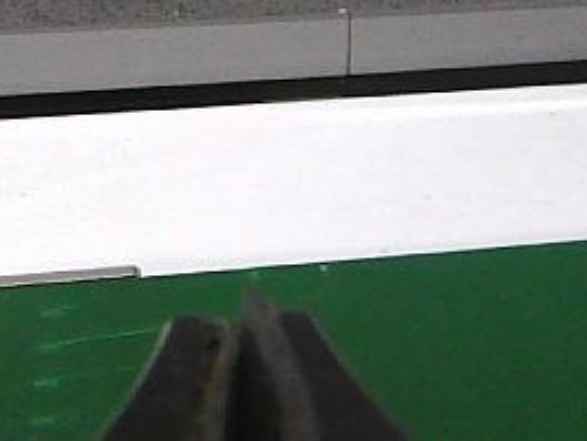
Q: I'd like the distance from the camera to point [543, 296]. In cm, please.
A: The z-distance from the camera to point [543, 296] is 39.1cm.
Q: I'd like the distance from the camera to point [532, 409]. In cm, please.
A: The z-distance from the camera to point [532, 409] is 35.8cm.
Q: I'd like the distance from the camera to point [493, 411]. In cm, please.
A: The z-distance from the camera to point [493, 411] is 35.7cm.
Q: I'd like the distance from the camera to point [502, 294]. In cm, please.
A: The z-distance from the camera to point [502, 294] is 39.2cm.
